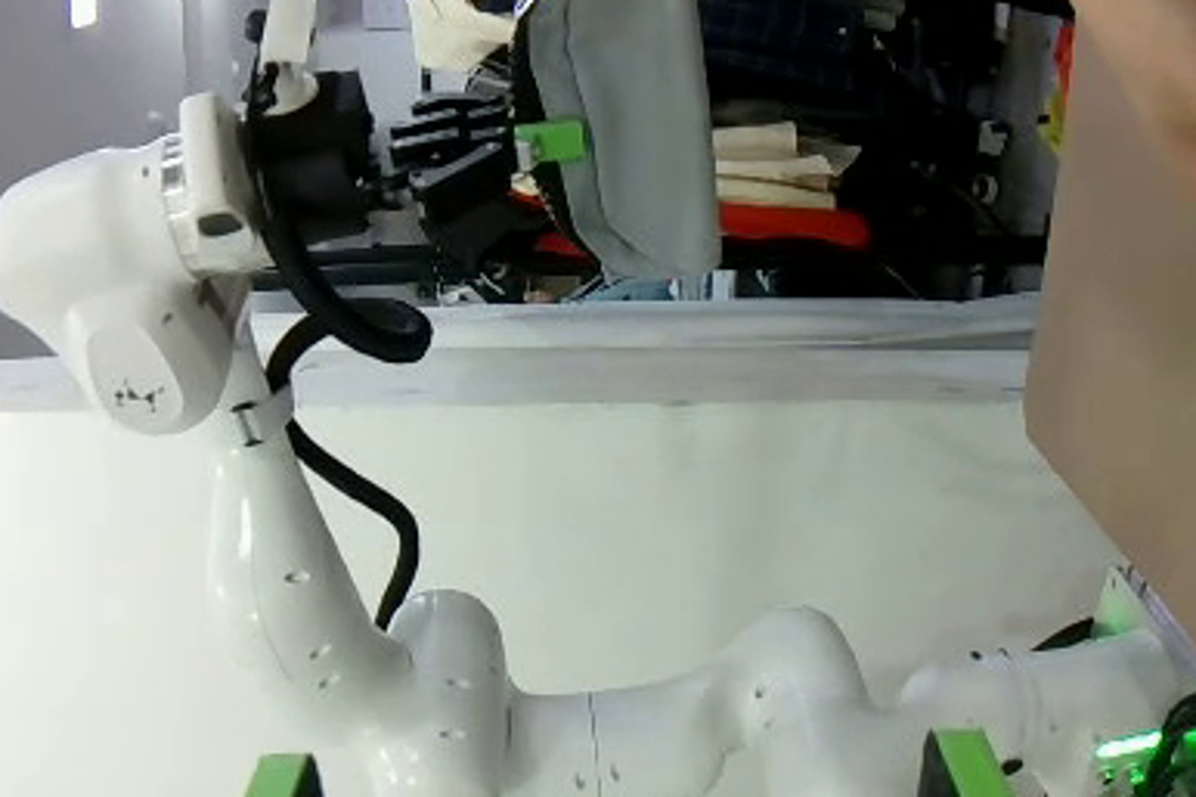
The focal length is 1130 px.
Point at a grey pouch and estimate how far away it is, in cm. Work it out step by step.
Location: (608, 51)
Edge pixels: (518, 107), (703, 87)
Size in pixels = √((703 − 518)² + (107 − 87)²) = 186 px
Real size ≈ 10.2 cm
Distance from the camera = focal length × real size ÷ size in pixels = 1130 × 10.2 ÷ 186 = 62.0 cm
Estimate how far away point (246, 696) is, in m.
2.11
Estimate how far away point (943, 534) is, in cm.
202.0
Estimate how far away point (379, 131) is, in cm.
60.2
